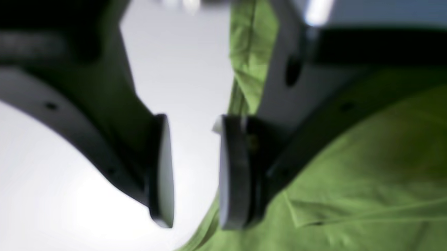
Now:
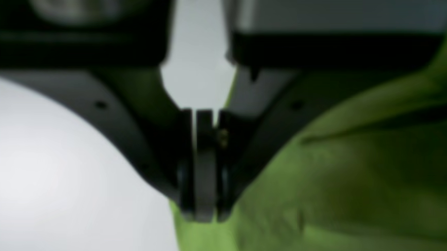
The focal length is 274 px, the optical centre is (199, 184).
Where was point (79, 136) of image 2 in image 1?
[135, 245]
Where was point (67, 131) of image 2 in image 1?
[125, 240]
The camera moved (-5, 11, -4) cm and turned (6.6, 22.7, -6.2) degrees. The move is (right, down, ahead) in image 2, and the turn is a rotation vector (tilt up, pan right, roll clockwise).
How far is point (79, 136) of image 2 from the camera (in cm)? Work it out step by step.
Same point in image 1: (135, 245)
Lens distortion: small
With the camera's turn undone = (135, 245) rotated by (-6.6, -22.7, 6.2) degrees = (-15, 280)
Disparity in y = 280 - 136 = 144 px
Pixels from centre = 280 - 184 = 96 px
Depth = (focal length * move down - pixels from centre * move ahead) / disparity = (274 * 11 - 96 * (-4)) / 144 = (3014 - (-384)) / 144 = 3398 / 144 = 23.6 cm
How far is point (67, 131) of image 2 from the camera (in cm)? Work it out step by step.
Same point in image 1: (125, 240)
Lens distortion: small
With the camera's turn undone = (125, 240) rotated by (-6.6, -22.7, 6.2) degrees = (-29, 274)
Disparity in y = 274 - 131 = 143 px
Pixels from centre = 274 - 184 = 90 px
Depth = (focal length * move down - pixels from centre * move ahead) / disparity = (274 * 11 - 90 * (-4)) / 143 = (3014 - (-360)) / 143 = 3374 / 143 = 23.6 cm
